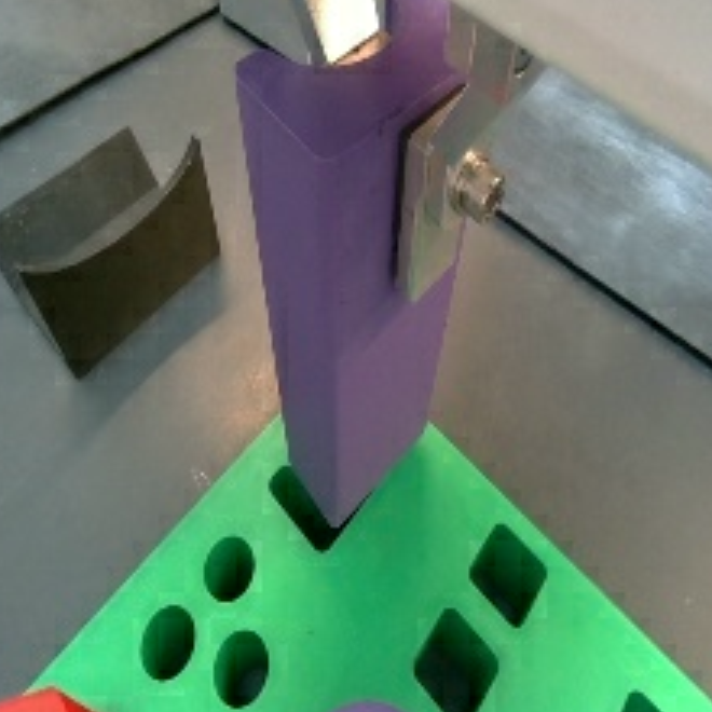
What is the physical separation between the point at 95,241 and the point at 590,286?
36.8 centimetres

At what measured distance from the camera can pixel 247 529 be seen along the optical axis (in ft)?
0.76

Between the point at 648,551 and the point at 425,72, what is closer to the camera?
the point at 425,72

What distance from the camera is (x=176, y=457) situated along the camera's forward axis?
0.30 meters

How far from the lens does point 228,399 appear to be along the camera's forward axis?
32.1 centimetres

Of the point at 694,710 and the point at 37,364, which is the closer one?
the point at 694,710

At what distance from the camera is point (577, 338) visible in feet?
1.14

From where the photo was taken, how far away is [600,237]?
363 millimetres

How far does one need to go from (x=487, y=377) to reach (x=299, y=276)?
0.703 ft

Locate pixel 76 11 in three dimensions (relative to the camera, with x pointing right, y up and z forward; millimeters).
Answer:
(-264, 244, 466)

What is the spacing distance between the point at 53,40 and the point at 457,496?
18.71 inches

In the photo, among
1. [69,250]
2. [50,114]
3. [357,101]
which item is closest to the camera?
[357,101]

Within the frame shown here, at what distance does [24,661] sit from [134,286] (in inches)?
6.61

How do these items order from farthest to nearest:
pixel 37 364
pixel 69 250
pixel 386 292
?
pixel 69 250, pixel 37 364, pixel 386 292

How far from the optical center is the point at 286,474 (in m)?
0.25

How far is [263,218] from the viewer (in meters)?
0.15

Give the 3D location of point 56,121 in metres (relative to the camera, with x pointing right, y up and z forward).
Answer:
(-0.273, 0.161, 0.453)

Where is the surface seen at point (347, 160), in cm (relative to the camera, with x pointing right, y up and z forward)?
(-0.2, 3.3, 11.3)

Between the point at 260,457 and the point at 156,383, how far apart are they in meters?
0.12

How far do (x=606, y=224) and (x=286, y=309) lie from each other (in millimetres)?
290

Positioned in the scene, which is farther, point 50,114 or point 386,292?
point 50,114

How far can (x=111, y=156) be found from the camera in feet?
1.26

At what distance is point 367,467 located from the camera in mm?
220
